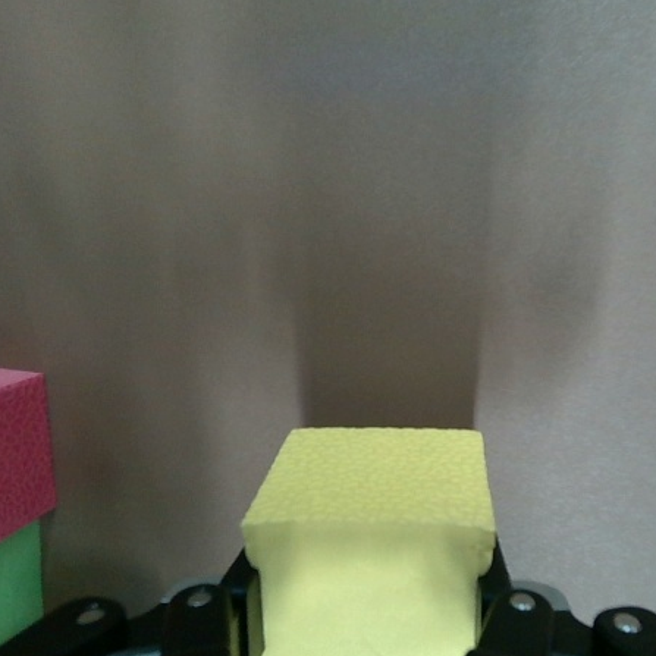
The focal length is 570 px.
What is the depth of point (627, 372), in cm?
19.0
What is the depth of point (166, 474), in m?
0.227
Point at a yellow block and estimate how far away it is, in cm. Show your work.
Pixel: (370, 526)
Edge pixels: (254, 565), (487, 565)
Span in pixels = 487 - 254 = 233 px
Real span ≈ 5.4 cm
Distance = focal length · real span / span in pixels = 570 · 5.4 / 233 = 13.2 cm
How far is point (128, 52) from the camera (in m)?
0.193
